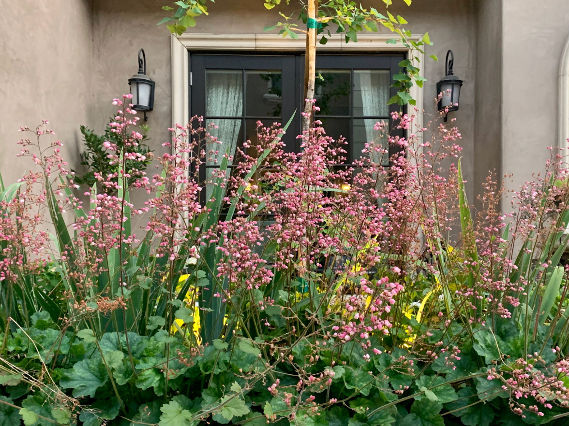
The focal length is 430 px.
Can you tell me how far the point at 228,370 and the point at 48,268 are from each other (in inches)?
43.7

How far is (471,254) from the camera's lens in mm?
1167

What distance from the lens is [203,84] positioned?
13.6 feet

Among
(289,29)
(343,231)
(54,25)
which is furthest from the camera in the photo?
(54,25)

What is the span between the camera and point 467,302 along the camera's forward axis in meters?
0.90

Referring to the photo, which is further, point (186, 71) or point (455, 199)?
point (186, 71)

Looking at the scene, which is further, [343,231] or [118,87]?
[118,87]

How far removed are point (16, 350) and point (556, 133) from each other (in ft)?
13.2

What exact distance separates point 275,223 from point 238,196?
13cm

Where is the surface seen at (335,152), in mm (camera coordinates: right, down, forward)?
(124, -145, 1030)

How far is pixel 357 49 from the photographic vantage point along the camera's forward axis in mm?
4057

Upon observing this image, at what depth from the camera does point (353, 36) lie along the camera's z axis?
81.3 inches

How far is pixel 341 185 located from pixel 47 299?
33.9 inches

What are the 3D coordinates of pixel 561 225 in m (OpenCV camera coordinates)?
(0.69, 0.03, 1.03)

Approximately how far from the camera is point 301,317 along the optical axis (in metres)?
1.10

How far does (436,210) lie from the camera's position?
1.06 metres

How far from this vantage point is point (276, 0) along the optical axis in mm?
2165

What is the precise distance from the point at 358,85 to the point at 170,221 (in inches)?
145

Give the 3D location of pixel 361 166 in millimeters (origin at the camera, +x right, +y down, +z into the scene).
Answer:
(202, -121, 1121)

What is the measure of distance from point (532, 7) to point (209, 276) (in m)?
3.94

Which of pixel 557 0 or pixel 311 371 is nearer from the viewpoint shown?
pixel 311 371

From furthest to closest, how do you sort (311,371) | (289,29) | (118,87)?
(118,87) → (289,29) → (311,371)

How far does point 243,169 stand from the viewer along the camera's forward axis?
1064 mm
